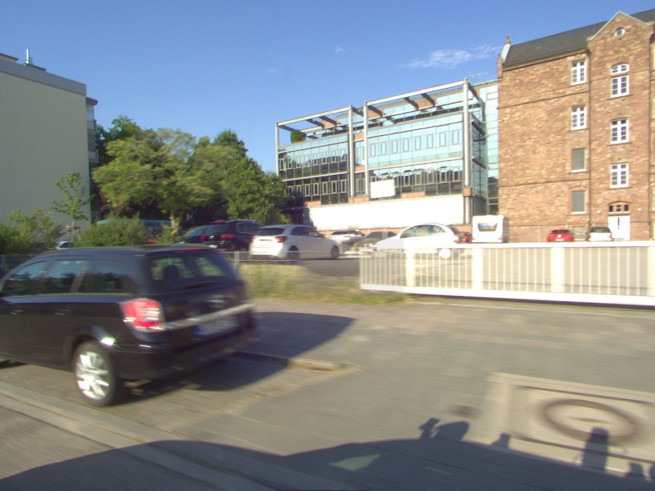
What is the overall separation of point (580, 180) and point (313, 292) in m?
37.5

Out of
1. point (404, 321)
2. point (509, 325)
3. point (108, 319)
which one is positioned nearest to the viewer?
point (108, 319)

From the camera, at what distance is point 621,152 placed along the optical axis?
3552 centimetres

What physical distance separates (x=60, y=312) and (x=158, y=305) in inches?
45.3

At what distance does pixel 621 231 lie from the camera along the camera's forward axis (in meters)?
35.9

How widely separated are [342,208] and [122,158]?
38.5m

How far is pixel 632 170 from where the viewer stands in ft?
115

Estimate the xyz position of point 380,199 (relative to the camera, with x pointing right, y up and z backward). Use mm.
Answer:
(1381, 1153, -10500)

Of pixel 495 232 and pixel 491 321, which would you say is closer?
pixel 491 321

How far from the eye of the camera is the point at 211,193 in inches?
464

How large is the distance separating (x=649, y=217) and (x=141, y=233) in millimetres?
39528

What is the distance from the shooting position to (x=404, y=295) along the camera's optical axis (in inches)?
334

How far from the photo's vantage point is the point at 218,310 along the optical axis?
4076 mm

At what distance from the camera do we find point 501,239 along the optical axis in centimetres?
3171

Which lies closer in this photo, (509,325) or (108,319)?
(108,319)

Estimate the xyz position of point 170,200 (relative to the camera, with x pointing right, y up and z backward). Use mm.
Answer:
(-5121, 1412, -13048)

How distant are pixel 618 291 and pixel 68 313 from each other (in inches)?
374

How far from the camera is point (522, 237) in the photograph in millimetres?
40318

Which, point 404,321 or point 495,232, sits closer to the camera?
point 404,321

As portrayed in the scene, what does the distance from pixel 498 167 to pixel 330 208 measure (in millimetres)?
20322

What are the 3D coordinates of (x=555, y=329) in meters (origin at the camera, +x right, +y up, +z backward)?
(3.29, -1.17, -5.82)

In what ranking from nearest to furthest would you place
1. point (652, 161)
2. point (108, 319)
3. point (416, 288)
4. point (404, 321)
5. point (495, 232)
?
point (108, 319)
point (404, 321)
point (416, 288)
point (495, 232)
point (652, 161)

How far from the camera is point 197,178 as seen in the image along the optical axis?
11.8 metres
